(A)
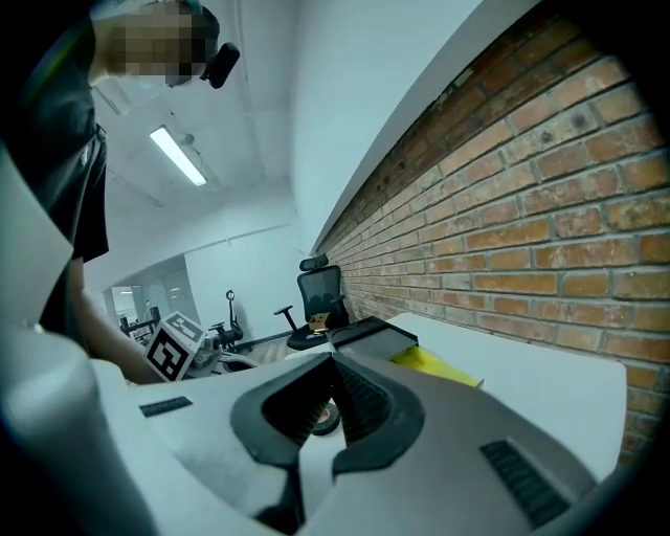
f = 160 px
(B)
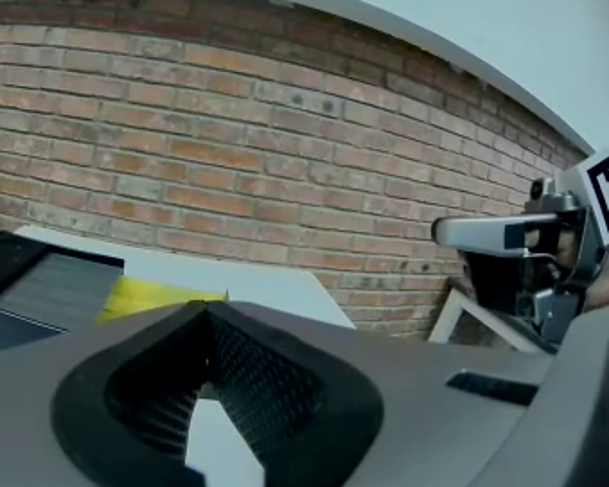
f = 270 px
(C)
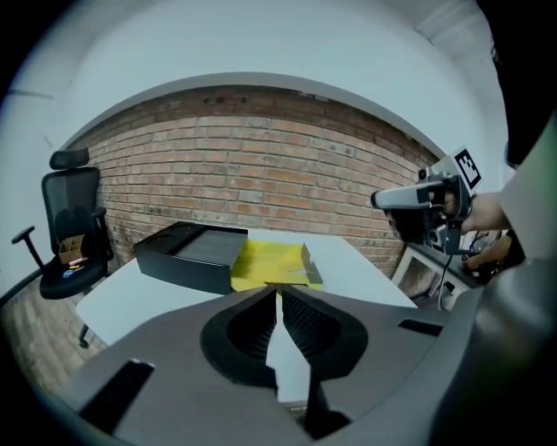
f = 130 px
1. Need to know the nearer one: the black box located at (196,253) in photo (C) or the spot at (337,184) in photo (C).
The black box located at (196,253) in photo (C) and the spot at (337,184) in photo (C) differ in depth, and the closer of them is the black box located at (196,253) in photo (C).
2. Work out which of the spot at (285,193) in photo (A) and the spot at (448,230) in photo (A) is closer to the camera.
Comparing the spot at (285,193) in photo (A) with the spot at (448,230) in photo (A), the nearer to the camera is the spot at (448,230) in photo (A).
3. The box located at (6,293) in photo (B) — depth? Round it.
The box located at (6,293) in photo (B) is at a depth of 22 centimetres.
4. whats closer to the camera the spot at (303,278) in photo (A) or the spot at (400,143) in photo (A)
Of the spot at (303,278) in photo (A) and the spot at (400,143) in photo (A), the camera is closer to the spot at (400,143) in photo (A).
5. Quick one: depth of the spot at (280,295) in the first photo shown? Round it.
The spot at (280,295) in the first photo shown has a depth from the camera of 275 centimetres.
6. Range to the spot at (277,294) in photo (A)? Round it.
Relative to the camera, the spot at (277,294) in photo (A) sits at a depth of 274 centimetres.
